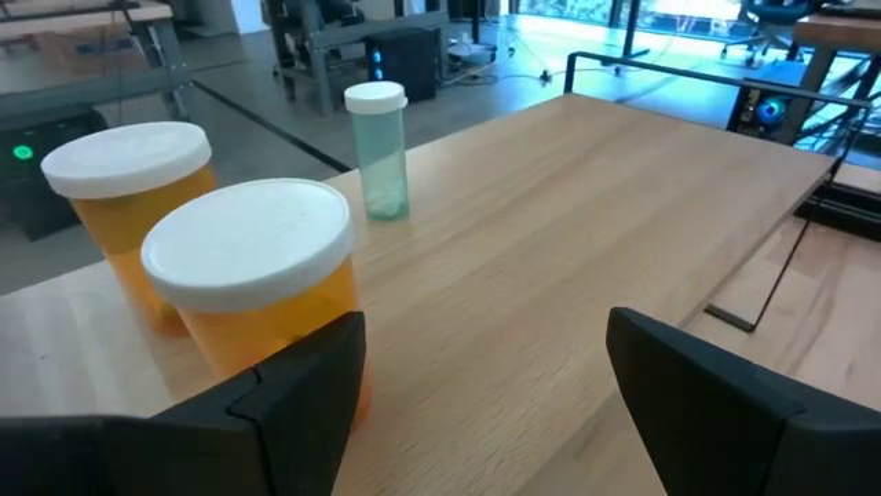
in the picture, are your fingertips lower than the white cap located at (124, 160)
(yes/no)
Yes.
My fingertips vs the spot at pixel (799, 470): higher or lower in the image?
Higher.
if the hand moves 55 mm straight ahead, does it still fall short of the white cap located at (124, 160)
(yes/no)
No.
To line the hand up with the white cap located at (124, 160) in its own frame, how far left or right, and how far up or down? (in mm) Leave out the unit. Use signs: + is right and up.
-107, 36
